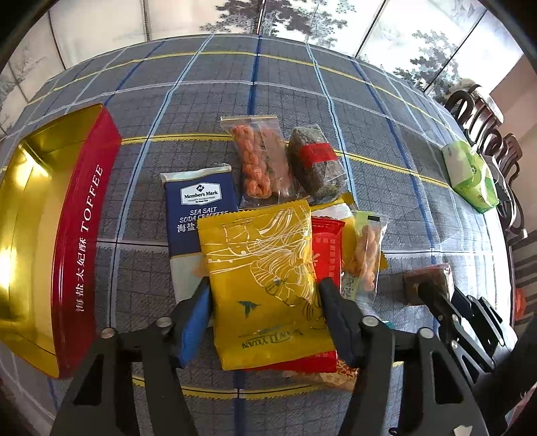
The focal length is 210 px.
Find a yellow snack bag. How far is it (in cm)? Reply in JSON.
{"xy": [269, 318], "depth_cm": 10.3}
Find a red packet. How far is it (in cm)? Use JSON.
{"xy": [325, 229], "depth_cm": 13.7}
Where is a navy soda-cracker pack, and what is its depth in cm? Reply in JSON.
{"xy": [202, 193], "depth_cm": 14.4}
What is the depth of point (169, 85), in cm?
20.3
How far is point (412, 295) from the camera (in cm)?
15.2
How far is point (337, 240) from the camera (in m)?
0.133
